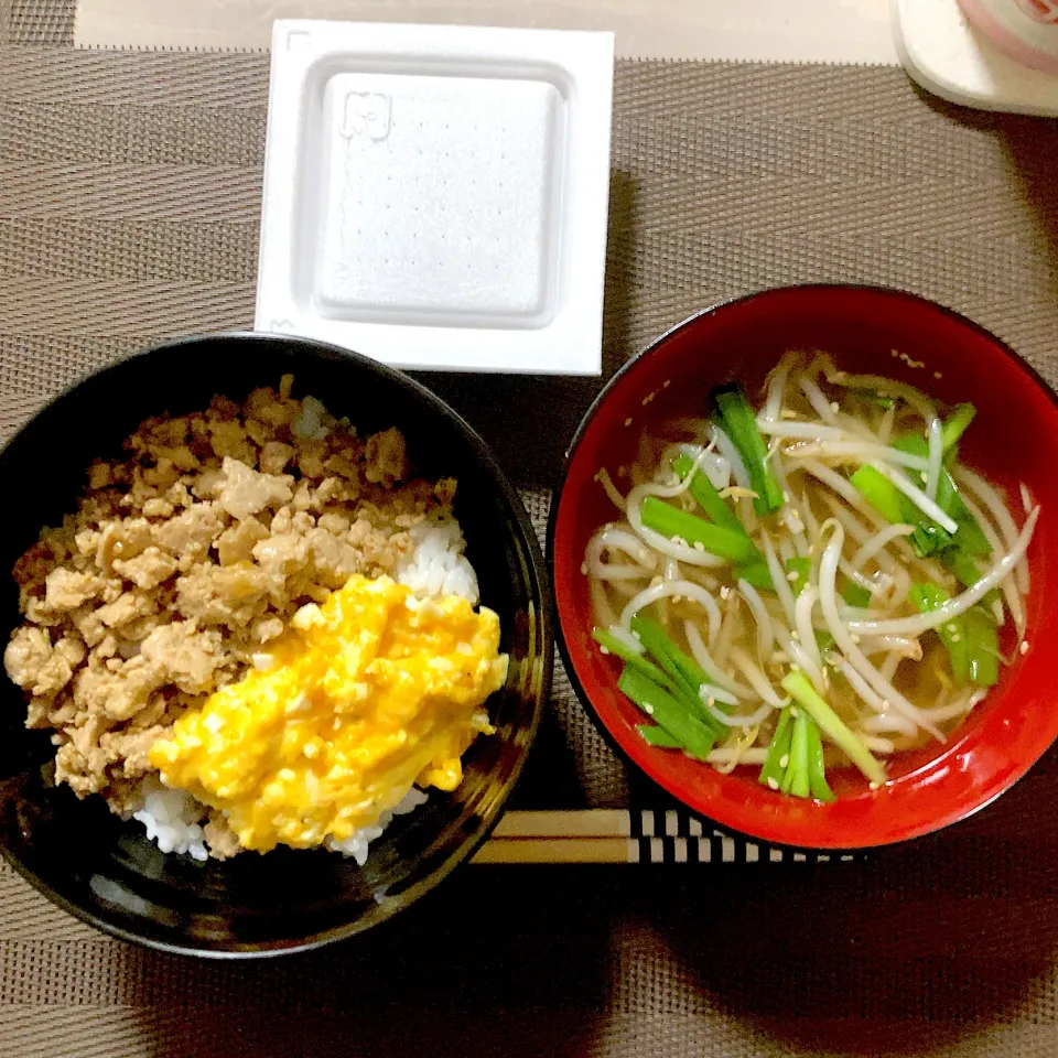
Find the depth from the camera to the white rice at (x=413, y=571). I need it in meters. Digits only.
0.393

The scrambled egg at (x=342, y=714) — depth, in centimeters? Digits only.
37.6

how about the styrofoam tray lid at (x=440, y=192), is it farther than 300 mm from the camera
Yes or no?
yes

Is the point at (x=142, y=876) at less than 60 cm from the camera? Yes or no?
yes

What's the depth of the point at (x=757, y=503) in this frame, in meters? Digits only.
0.427

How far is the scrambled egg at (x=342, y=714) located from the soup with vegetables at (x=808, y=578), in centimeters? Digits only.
14.1

